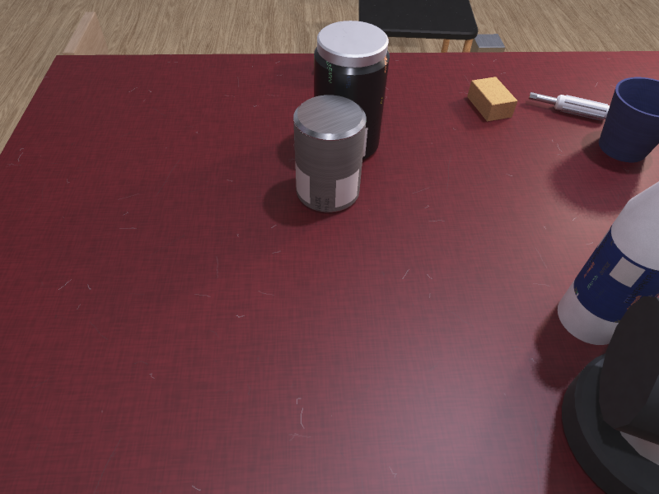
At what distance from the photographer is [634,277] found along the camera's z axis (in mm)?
390

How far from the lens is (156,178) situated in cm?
59.6

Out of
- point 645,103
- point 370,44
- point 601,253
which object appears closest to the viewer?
point 601,253

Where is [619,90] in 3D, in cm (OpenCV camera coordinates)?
(36.1, -19.5, 61.8)

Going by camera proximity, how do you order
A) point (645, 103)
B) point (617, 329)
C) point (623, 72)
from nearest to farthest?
point (617, 329) < point (645, 103) < point (623, 72)

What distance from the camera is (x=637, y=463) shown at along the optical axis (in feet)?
1.191

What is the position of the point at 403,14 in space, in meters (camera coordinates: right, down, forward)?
(0.280, -0.883, 1.882)

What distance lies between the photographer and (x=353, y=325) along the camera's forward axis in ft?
1.548

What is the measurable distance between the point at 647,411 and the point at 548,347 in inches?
6.09

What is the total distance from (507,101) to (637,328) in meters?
0.406

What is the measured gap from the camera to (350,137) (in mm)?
486

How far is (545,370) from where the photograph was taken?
44.7cm

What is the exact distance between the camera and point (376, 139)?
0.610 metres

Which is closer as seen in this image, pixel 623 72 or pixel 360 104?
pixel 360 104

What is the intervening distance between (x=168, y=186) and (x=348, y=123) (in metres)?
0.236

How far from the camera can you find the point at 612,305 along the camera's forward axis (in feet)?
1.376

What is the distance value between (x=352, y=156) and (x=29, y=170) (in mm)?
397

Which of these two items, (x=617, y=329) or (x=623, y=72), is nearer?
(x=617, y=329)

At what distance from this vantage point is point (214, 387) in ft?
1.409

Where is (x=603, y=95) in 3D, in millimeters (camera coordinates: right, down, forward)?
(402, -222, 729)

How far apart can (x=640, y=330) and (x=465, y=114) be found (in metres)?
0.424

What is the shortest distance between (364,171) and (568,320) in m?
0.283
